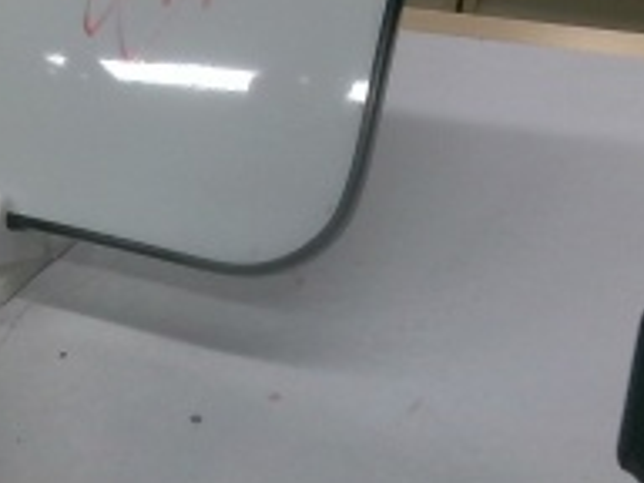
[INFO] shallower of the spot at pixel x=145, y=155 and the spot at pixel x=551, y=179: the spot at pixel x=145, y=155
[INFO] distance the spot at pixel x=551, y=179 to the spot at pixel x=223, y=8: 15.1 cm
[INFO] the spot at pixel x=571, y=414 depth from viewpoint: 19.5 cm
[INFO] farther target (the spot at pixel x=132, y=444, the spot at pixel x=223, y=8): the spot at pixel x=223, y=8
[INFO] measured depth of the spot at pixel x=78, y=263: 23.5 cm
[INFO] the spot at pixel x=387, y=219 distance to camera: 26.6 cm
